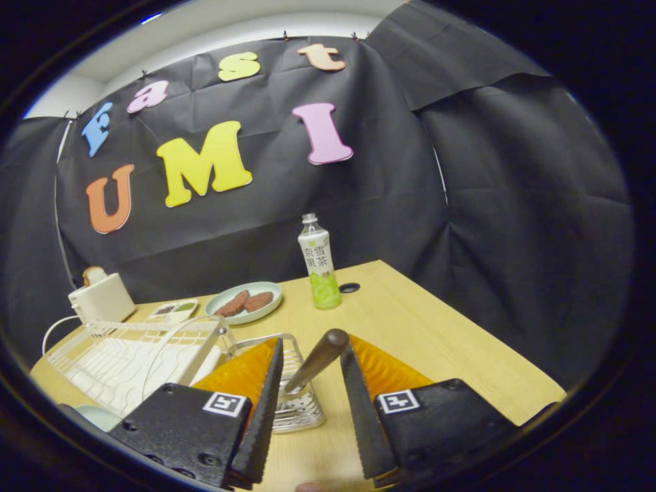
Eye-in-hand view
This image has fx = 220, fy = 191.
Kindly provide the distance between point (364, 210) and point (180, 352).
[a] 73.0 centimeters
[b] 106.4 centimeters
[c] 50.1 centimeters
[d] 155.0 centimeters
[a]

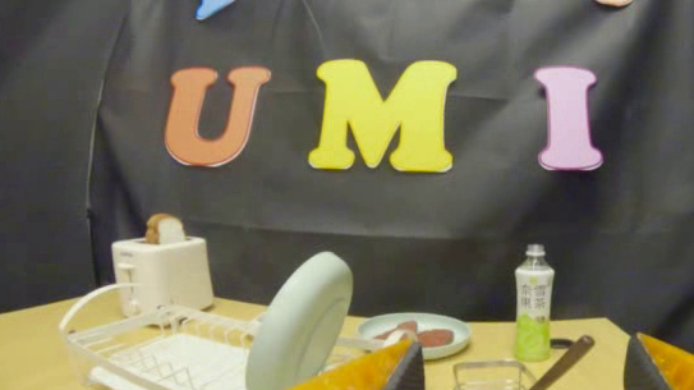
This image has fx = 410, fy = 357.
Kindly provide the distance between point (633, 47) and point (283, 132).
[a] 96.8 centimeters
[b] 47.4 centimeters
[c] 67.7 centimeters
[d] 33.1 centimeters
[a]

